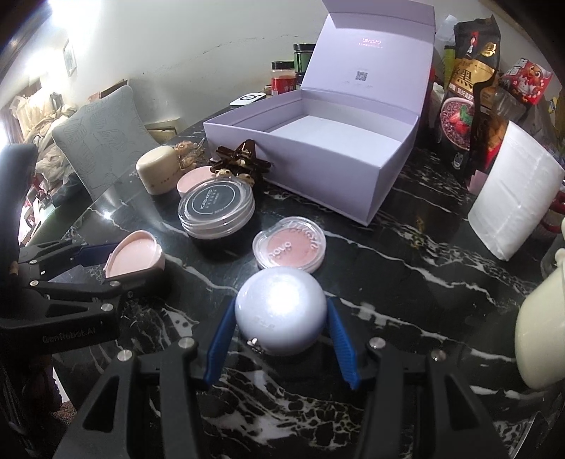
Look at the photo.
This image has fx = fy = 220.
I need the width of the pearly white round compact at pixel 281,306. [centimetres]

The pearly white round compact at pixel 281,306: about 4.6 cm.

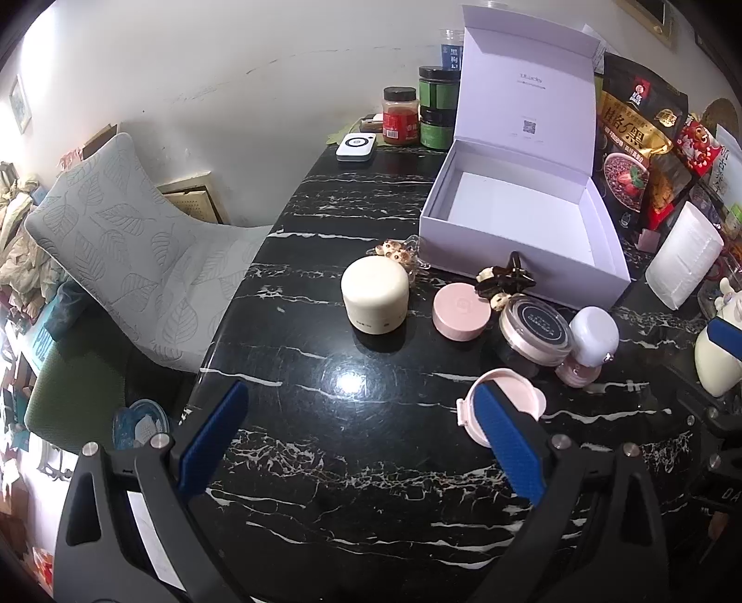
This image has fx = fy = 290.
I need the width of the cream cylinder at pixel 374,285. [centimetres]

The cream cylinder at pixel 374,285: about 5.0 cm.

